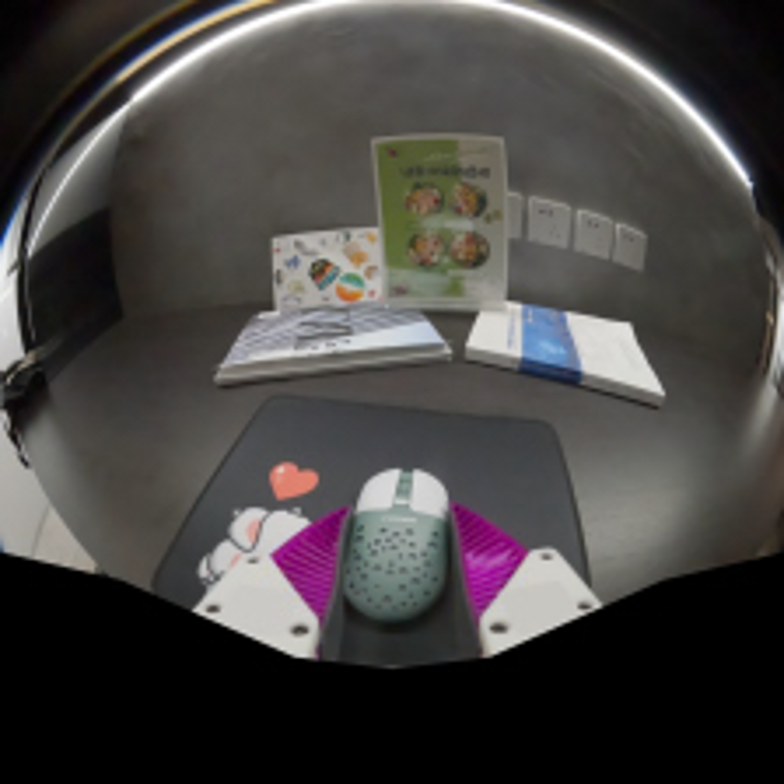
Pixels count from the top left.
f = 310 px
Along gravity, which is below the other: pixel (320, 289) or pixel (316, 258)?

pixel (320, 289)

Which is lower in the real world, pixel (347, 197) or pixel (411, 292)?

pixel (411, 292)

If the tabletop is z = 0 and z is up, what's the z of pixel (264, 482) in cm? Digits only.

0.0

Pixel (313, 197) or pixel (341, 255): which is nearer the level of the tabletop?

pixel (341, 255)

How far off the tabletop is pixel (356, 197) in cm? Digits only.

21.1

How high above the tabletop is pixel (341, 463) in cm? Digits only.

0.0

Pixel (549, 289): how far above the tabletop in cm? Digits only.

5.8

